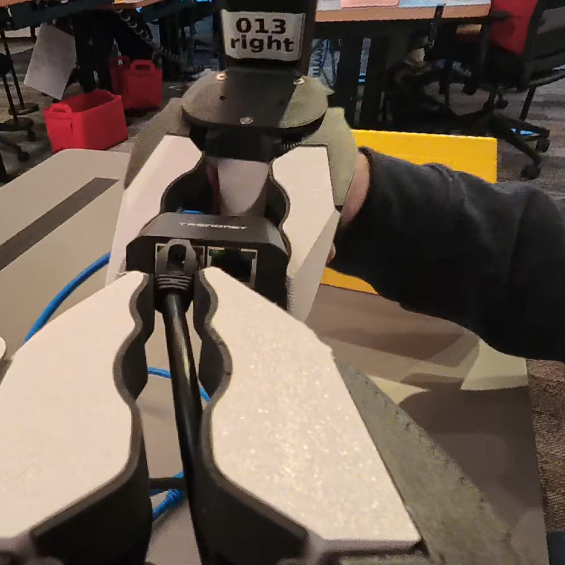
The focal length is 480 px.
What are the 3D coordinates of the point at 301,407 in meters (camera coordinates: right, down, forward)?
(0.002, 0.022, 0.084)

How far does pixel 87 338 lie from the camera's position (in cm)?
9.2

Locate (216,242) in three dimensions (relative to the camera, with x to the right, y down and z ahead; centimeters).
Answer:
(-2.3, -1.3, 15.4)

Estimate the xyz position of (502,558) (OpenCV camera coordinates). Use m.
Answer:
(0.026, 0.035, 0.067)

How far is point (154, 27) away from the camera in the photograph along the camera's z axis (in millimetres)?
4179

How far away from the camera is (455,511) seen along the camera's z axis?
71 mm

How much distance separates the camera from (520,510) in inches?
13.78

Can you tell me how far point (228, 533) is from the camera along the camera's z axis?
68 millimetres

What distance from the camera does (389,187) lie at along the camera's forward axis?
33.5 cm

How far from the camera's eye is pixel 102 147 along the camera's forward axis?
9.224ft

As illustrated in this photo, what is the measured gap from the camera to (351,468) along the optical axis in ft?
0.245

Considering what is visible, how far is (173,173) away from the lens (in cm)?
21.7
